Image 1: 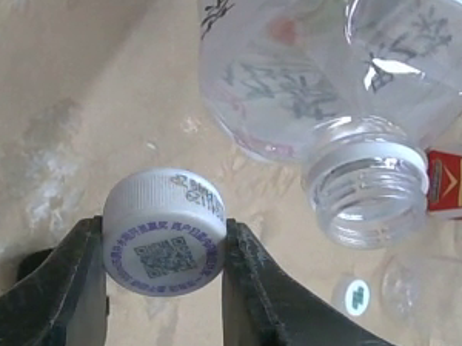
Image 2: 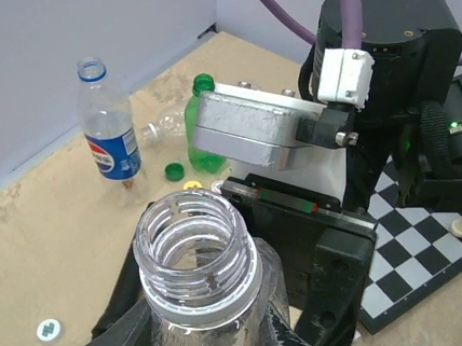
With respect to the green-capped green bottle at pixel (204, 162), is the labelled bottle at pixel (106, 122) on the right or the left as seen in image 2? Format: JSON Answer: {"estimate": "left"}
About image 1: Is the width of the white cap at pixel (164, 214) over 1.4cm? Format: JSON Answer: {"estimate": true}
